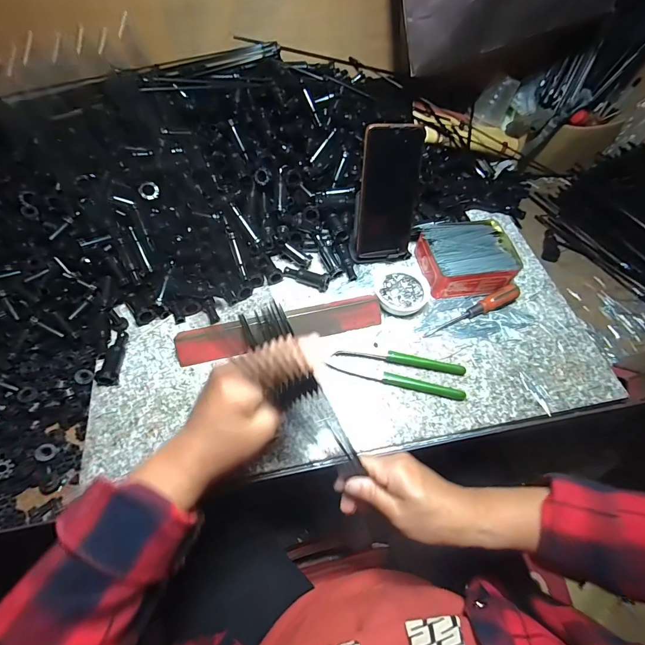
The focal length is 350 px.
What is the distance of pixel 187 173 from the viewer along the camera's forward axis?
500 mm

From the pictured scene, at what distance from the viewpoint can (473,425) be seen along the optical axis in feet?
1.336

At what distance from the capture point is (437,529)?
1.004ft

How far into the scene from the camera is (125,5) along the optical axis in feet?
1.602

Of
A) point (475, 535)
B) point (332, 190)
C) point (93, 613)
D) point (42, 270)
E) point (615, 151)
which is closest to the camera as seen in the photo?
point (93, 613)

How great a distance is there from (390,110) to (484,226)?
27.2 cm

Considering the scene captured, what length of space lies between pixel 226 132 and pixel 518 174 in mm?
554

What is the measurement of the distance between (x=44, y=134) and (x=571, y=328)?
83.4cm

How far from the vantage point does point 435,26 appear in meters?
0.488

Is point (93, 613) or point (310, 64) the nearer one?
point (93, 613)

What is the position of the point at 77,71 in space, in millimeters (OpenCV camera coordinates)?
(-365, -374, 522)

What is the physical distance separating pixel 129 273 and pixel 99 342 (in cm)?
9.5

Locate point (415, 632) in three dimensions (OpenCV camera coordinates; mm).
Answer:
(71, 238, 267)

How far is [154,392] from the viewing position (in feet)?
1.349

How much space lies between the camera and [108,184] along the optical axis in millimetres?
477

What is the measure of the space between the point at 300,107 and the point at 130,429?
1.700ft

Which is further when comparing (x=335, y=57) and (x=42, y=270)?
(x=335, y=57)

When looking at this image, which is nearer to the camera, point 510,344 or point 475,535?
point 475,535

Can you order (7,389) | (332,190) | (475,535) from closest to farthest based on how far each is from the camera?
(475,535) < (7,389) < (332,190)

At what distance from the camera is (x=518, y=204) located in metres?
0.655

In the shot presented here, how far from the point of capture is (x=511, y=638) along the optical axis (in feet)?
0.799

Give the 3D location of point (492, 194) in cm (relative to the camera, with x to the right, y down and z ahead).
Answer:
(29.5, -22.2, 60.8)

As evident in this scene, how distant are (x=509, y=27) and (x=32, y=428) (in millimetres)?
808
